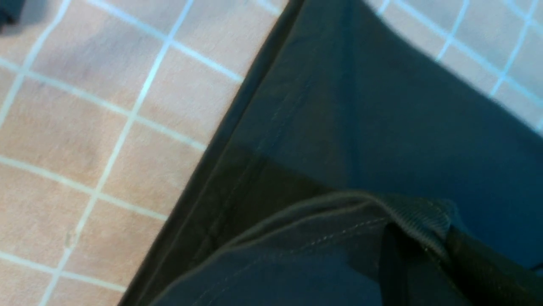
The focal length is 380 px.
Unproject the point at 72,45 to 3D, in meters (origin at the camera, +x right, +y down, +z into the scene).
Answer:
(-0.090, -0.050, 0.173)

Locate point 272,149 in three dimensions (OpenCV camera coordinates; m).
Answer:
(0.000, -0.004, 0.212)

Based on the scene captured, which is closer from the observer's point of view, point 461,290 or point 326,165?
point 461,290

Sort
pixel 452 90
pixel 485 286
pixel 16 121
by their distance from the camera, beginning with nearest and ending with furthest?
pixel 485 286
pixel 16 121
pixel 452 90

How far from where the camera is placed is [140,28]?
0.182 metres

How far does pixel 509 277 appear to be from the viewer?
0.084 m

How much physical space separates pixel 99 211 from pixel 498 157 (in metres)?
0.251

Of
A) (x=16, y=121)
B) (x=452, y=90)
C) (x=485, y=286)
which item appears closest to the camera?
(x=485, y=286)

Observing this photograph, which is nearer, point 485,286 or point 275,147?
point 485,286

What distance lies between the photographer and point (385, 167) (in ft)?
0.775

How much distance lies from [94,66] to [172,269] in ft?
0.355

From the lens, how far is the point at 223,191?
205 millimetres

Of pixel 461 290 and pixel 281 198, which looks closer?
pixel 461 290

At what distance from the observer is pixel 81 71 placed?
176 millimetres

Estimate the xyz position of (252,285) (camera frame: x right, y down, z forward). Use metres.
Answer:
(-0.011, 0.072, 0.215)

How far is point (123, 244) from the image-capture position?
0.637 feet

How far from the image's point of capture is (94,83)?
179 millimetres

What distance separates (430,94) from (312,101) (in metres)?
0.081

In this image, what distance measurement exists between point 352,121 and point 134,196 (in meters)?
0.128

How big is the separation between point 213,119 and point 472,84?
170 mm

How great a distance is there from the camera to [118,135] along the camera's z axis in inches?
7.35

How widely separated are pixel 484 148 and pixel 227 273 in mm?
186

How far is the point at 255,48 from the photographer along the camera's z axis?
0.663ft
